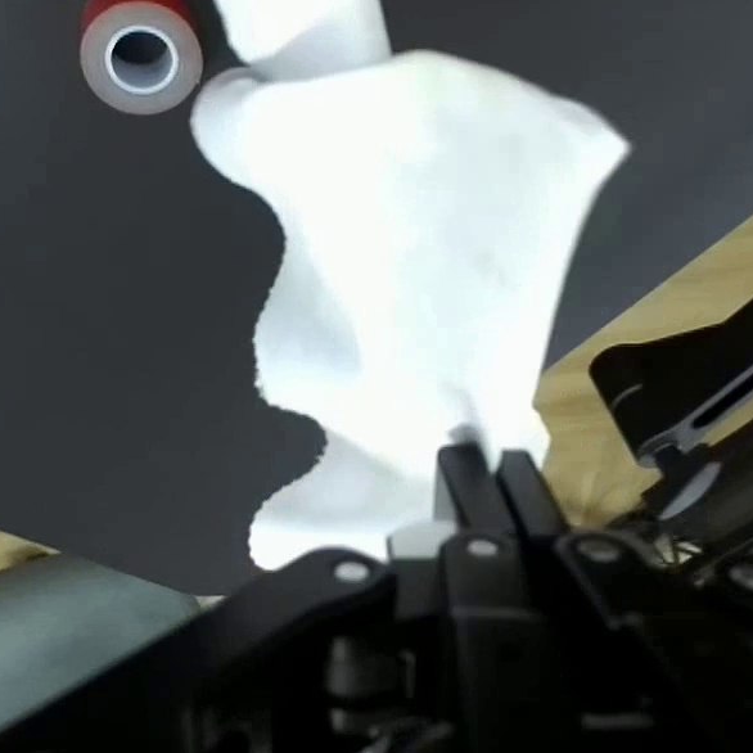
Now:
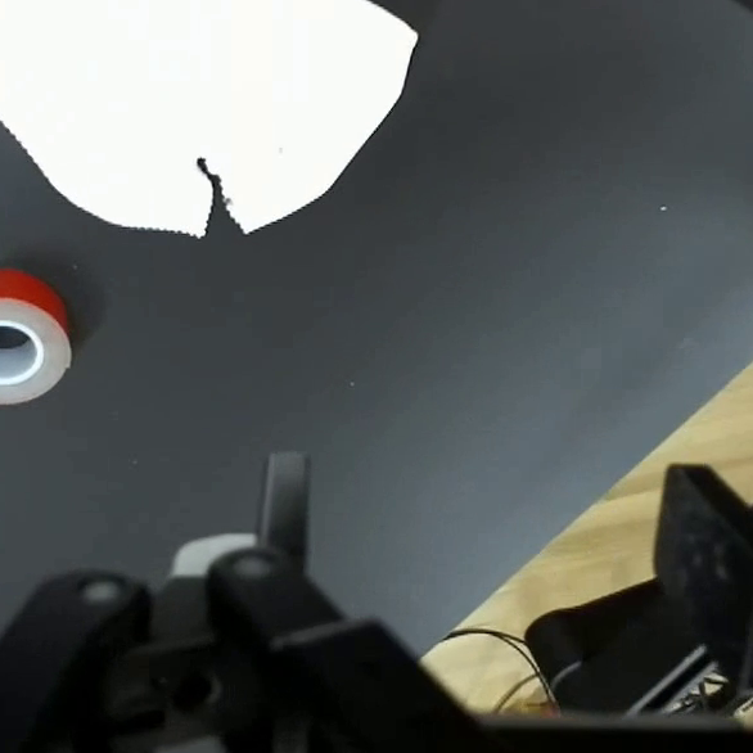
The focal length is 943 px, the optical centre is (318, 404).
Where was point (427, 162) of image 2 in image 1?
out of view
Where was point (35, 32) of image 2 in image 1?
out of view
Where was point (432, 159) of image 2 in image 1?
out of view
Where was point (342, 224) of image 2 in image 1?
out of view
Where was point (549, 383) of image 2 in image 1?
[619, 170]
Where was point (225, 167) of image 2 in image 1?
out of view
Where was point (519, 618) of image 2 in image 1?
hidden
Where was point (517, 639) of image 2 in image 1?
hidden
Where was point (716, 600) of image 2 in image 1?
on the gripper
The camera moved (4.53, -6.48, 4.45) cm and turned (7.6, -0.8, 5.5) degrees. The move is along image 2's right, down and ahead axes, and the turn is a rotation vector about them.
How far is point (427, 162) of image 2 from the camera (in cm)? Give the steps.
In image 1: out of view, so can't triangulate
Depth ≈ 39.9 cm
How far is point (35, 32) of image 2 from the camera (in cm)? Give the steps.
In image 1: out of view, so can't triangulate
Depth ≈ 33.2 cm
